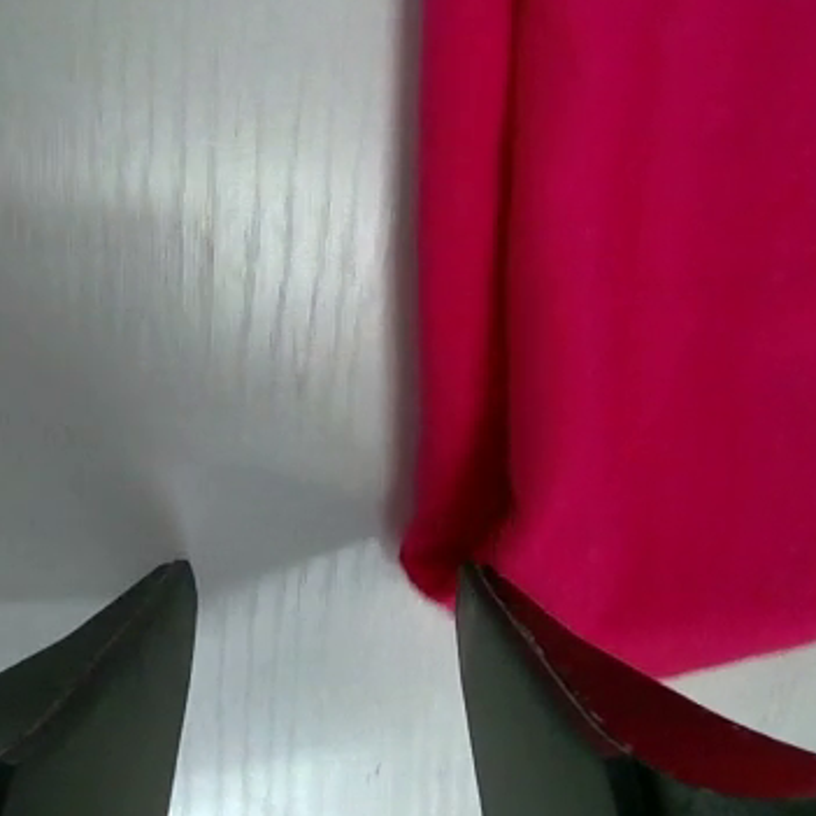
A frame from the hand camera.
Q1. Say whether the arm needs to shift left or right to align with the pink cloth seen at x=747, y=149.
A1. Right

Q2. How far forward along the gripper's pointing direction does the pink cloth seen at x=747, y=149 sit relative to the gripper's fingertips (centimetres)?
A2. 6.0cm

